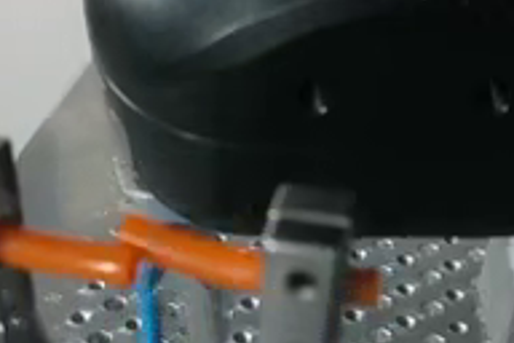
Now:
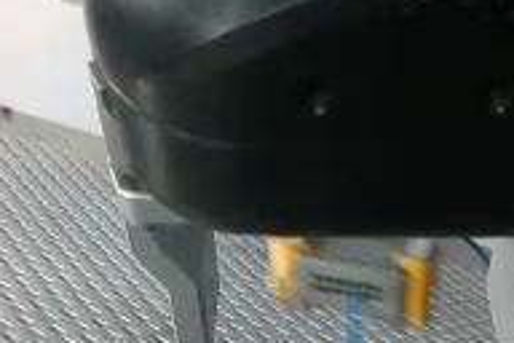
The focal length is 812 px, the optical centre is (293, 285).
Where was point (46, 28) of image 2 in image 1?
out of view
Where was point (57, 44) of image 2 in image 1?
out of view
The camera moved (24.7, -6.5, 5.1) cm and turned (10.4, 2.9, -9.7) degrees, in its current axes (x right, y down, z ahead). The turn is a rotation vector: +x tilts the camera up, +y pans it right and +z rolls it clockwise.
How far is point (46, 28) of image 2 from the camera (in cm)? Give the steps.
Match in image 1: out of view, so can't triangulate
Depth by eye: about 122.4 cm
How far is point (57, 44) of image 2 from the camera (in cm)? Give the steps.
Match in image 1: out of view, so can't triangulate
Depth by eye: about 123.5 cm
